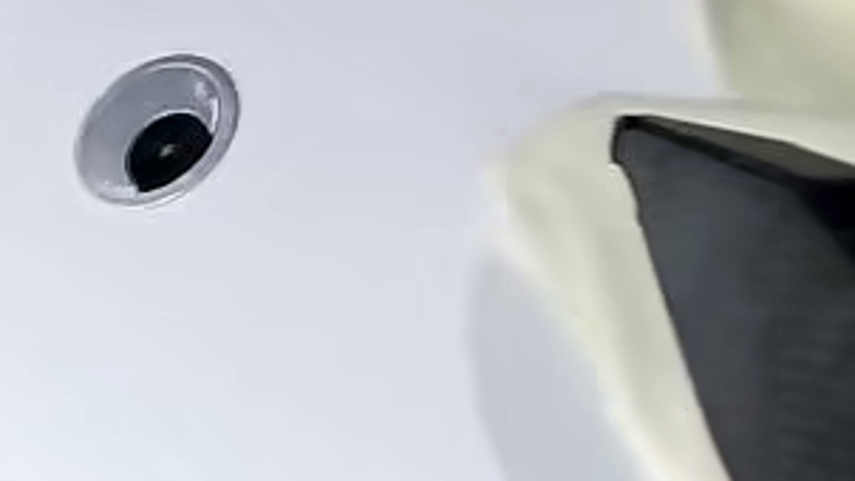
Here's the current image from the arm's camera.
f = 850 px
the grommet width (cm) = 6
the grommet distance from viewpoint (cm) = 29
